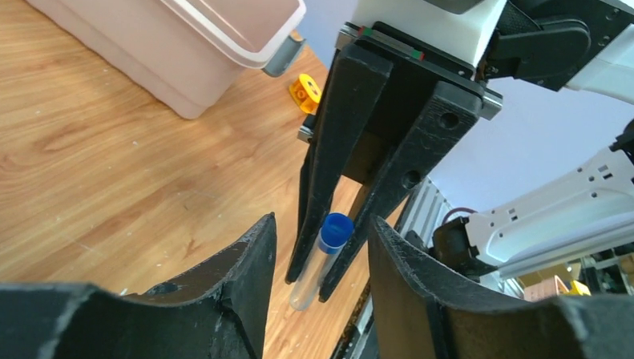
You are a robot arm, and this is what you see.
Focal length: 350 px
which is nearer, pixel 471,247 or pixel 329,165 pixel 329,165
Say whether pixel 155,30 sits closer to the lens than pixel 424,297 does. no
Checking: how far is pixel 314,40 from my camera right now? 77.0 cm
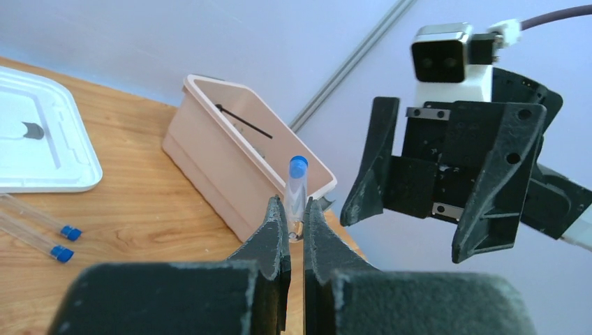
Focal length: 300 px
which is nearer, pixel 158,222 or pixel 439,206 pixel 439,206
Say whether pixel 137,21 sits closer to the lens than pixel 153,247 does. no
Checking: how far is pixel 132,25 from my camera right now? 52.8 cm
